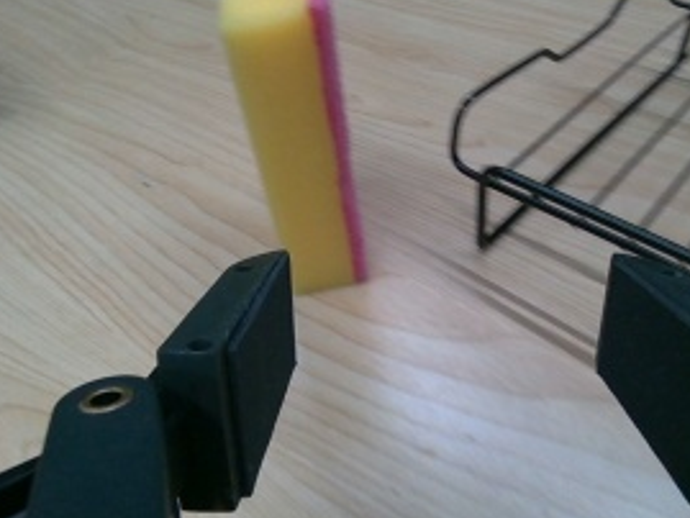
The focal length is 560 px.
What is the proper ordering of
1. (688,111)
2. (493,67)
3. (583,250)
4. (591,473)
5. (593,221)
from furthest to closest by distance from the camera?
(493,67), (688,111), (583,250), (593,221), (591,473)

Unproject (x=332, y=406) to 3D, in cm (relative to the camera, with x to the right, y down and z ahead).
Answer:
(-0.4, 5.0, 18.7)

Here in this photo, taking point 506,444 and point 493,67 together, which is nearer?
point 506,444

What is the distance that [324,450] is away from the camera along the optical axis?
17.6 cm

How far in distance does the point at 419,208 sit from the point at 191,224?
0.104 m

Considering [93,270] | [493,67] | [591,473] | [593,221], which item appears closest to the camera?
[591,473]

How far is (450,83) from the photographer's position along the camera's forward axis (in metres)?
0.320

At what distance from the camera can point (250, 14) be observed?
147 millimetres

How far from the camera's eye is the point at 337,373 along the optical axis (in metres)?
0.195

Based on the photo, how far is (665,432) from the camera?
0.254ft

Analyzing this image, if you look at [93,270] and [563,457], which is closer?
[563,457]

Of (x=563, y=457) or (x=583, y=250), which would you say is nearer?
(x=563, y=457)

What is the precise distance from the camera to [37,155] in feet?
1.040

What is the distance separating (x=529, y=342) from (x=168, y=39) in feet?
1.088

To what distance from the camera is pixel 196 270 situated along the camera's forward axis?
0.239 meters

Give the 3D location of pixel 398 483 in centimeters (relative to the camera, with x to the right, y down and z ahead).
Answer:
(1.6, 6.8, 16.5)

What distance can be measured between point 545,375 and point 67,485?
0.160 metres

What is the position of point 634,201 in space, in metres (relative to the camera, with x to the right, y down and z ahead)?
(0.129, -0.026, 0.236)

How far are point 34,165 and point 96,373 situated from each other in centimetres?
15.4

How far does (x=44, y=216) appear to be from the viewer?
0.911ft

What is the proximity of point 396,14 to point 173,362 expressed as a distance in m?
0.374

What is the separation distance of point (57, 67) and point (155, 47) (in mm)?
63

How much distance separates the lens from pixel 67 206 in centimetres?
28.1
